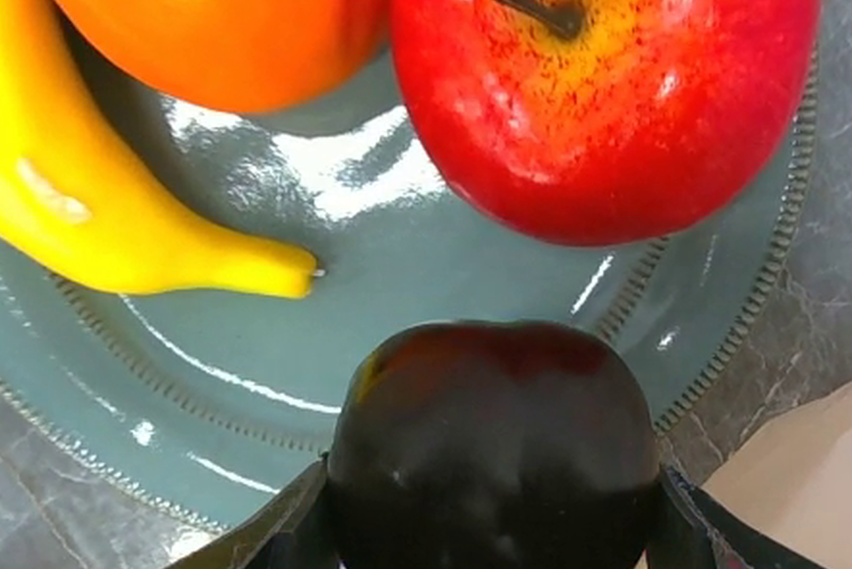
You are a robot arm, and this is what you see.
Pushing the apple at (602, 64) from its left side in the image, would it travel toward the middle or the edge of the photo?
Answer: the edge
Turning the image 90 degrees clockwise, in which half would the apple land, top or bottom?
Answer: bottom
